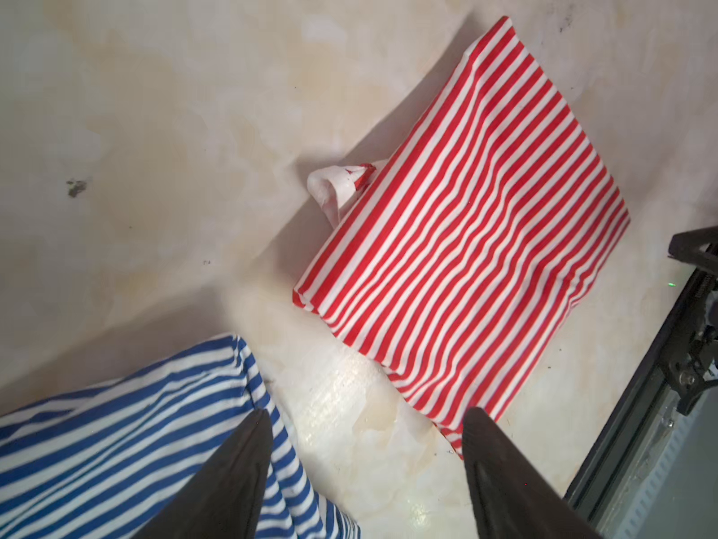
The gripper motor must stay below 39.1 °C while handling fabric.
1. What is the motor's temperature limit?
The motor must stay below 39.1 °C.
2. Camera-to-pale strap at (x=329, y=187) range? Measure in inches. Answer in a sentence.
It's roughly 6.6 in from the lens.
3. Looking at this photo, what's the depth of the point at (x=325, y=347)? Measure in inches. Tell me briefly.
Maybe 7.3 in.
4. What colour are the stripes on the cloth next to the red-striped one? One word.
Blue
5. Please report the distance between the lens and the point at (x=381, y=50). Measure in inches. Answer in a sentence.
The depth is 7.0 in.
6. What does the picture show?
A red-and-white striped cloth and a blue-and-white striped cloth lie on a pale, marked surface, with dark gripper fingers at the bottom edge.
